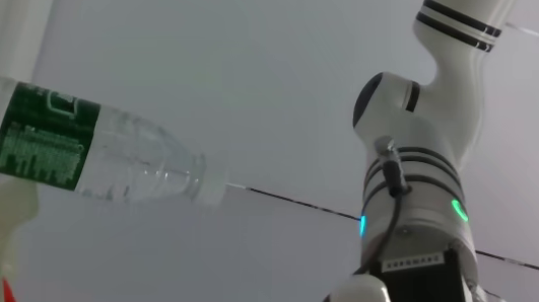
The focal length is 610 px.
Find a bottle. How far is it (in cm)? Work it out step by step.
Location: (28, 131)
Endpoints: (77, 192), (100, 105)
Size in pixels = √((100 - 77)² + (192 - 105)²) = 90 px
Physical size ≈ 5.6 cm
Depth = focal length · physical size / size in pixels = 610 · 5.6 / 90 = 38.0 cm
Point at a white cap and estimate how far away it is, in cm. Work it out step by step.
Location: (208, 196)
Endpoints: (205, 206), (218, 159)
Size in pixels = √((218 - 205)² + (206 - 159)²) = 49 px
Physical size ≈ 3.3 cm
Depth = focal length · physical size / size in pixels = 610 · 3.3 / 49 = 41.1 cm
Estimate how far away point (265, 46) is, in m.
0.891
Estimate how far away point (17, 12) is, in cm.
51.7
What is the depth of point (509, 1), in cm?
49.5
